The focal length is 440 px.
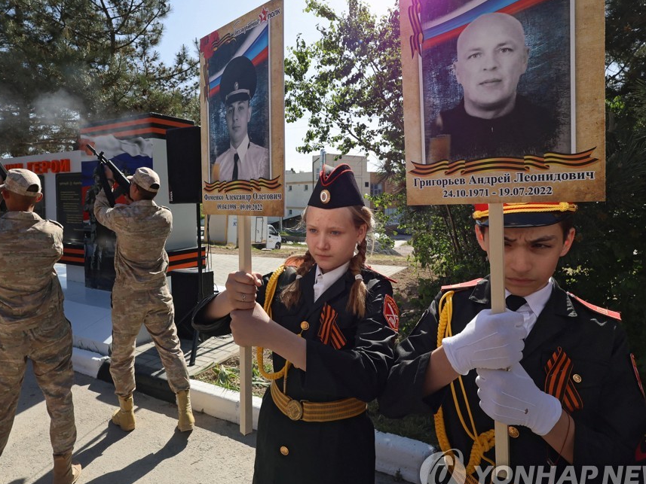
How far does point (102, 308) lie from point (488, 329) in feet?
21.2

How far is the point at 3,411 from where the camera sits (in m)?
3.02

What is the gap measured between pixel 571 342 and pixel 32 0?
41.8ft

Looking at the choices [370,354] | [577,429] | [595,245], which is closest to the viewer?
[577,429]

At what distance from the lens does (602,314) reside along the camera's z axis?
61.5 inches

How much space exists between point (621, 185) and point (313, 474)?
2.40 meters

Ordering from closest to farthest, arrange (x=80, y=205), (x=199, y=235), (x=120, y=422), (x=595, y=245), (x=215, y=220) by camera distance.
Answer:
(x=595, y=245)
(x=120, y=422)
(x=199, y=235)
(x=80, y=205)
(x=215, y=220)

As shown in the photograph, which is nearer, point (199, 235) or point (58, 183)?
point (199, 235)

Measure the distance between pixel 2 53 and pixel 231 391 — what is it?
10.1 meters

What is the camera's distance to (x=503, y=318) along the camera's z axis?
134 centimetres

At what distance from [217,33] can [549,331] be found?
200 cm

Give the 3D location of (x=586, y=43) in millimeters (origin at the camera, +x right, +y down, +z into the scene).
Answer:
(772, -586, 1293)

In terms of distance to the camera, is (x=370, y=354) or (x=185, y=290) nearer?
(x=370, y=354)

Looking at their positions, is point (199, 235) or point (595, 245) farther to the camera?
point (199, 235)

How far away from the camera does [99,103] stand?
10304mm

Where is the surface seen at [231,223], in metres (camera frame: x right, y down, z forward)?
(-5.04, -1.05, 23.89)

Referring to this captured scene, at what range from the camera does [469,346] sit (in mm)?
1389

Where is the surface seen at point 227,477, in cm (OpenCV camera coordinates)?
(-71, 174, 328)

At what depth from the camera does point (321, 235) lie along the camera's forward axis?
5.99 ft

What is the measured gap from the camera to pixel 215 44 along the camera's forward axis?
2188 mm

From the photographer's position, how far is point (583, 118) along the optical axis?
1.32 m

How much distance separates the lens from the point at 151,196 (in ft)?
13.7

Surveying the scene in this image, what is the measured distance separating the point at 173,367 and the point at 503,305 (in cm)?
337
